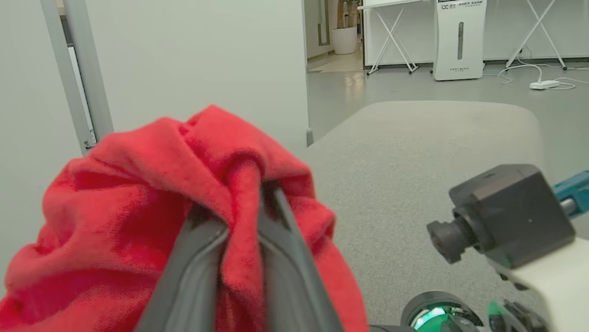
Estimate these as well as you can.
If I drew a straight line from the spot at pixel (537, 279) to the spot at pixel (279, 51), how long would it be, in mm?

1280 mm

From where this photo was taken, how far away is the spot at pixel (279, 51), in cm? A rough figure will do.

133 cm

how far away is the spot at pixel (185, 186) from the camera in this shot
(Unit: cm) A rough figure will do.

8 cm

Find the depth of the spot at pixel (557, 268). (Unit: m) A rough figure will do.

0.14 m

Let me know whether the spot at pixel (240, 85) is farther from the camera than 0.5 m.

yes

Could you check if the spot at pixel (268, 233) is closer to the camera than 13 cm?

yes

